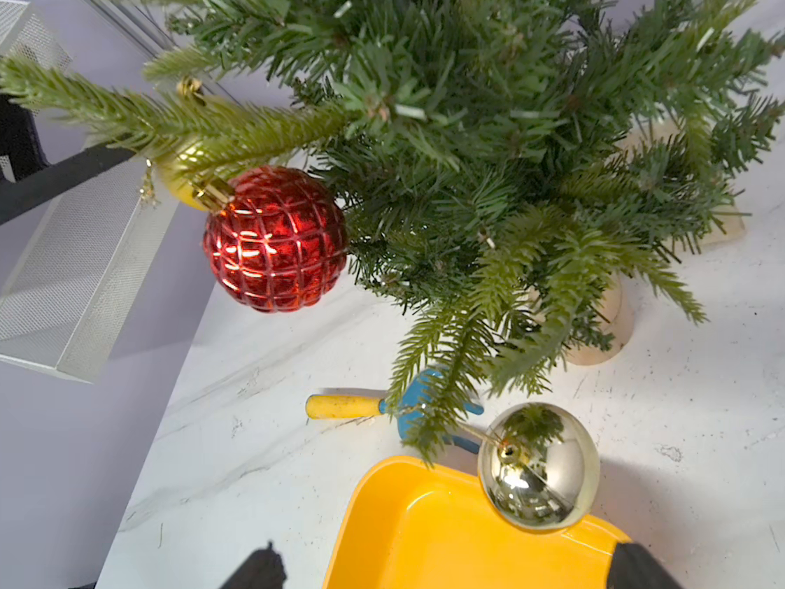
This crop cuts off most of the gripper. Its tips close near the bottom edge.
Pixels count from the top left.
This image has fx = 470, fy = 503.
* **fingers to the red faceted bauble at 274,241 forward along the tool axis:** 110 mm.
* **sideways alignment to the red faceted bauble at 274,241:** 66 mm to the left.
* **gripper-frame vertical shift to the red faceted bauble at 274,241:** 27 mm up.
